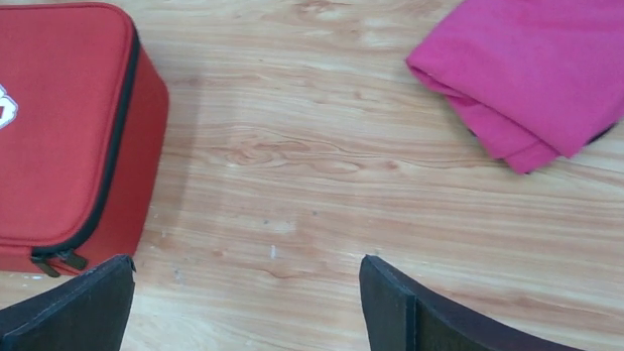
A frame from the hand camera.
Distance from the fingertips to the kit: 30.7 cm.
